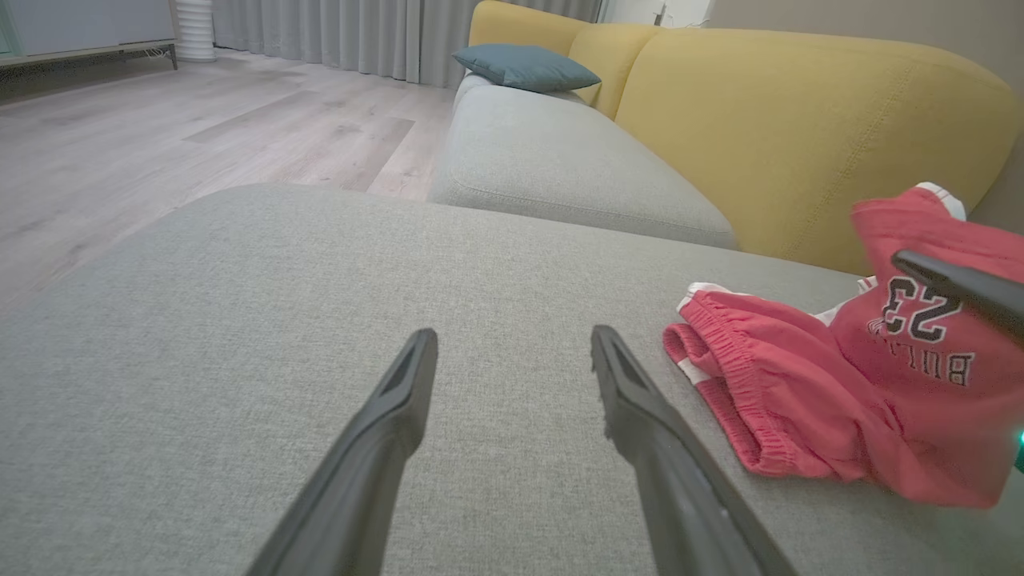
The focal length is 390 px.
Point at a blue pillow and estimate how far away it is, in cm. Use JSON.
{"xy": [531, 69], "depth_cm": 153.2}
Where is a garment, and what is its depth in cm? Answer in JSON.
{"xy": [866, 390], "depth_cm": 22.0}
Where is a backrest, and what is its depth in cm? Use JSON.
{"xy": [805, 122], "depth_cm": 64.2}
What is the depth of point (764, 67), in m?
0.767
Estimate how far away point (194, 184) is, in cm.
113.1
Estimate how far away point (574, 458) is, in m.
0.205
